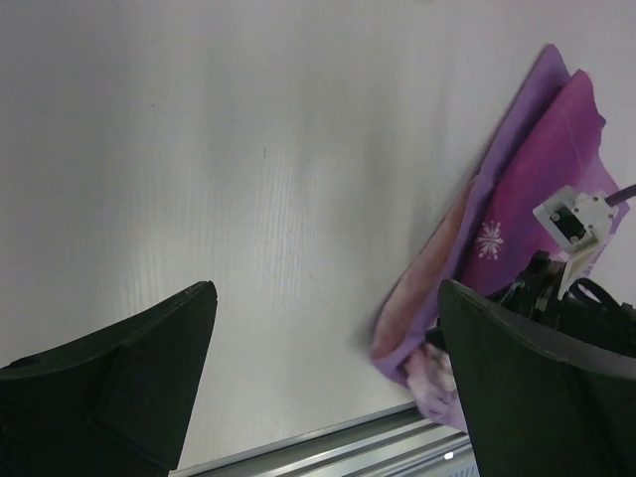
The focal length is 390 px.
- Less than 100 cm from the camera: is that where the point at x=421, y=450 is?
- Yep.
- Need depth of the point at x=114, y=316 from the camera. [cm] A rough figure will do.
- 28 cm.
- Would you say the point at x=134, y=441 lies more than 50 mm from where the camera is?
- Yep.
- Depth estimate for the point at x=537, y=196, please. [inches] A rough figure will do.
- 17 in.
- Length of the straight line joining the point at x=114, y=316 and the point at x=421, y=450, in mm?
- 399 mm.
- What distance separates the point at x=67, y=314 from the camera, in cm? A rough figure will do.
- 26 cm.
